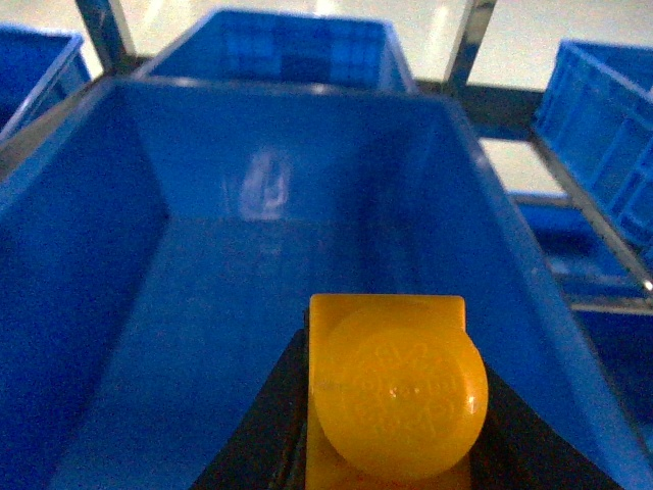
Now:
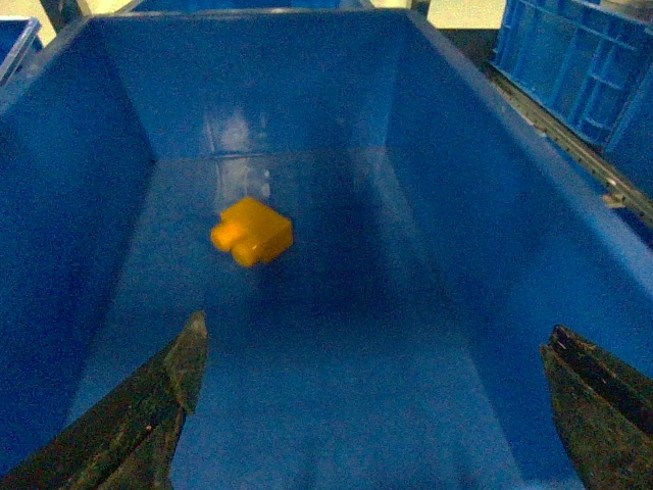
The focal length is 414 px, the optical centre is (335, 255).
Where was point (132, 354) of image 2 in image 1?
[109, 459]
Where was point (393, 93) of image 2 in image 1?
[422, 177]
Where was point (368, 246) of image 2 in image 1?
hidden
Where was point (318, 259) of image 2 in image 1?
hidden
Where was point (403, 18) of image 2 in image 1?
[442, 108]
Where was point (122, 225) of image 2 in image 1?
[123, 297]
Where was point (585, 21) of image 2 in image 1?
[638, 112]
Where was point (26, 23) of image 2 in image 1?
[67, 41]
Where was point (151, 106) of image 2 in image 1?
[170, 166]
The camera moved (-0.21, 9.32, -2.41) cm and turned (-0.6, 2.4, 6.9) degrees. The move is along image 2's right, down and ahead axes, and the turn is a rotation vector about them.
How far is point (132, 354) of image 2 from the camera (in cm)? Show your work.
In image 1: (109, 459)
Lens distortion: small
With the camera's turn undone = (109, 459) rotated by (0.6, -2.4, -6.9) degrees = (114, 485)
Disparity in y = 485 − 354 = 131 px
Pixels from centre = 485 − 255 = 230 px
Depth = (focal length × move down − pixels from centre × move ahead) / disparity = (414 × 9.32 − 230 × (-2.41)) / 131 = (3858.48 − (-554.3)) / 131 = 4412.78 / 131 = 33.7 cm
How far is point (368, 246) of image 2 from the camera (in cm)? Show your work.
In image 1: hidden, so can't triangulate
Depth ≈ 42.1 cm
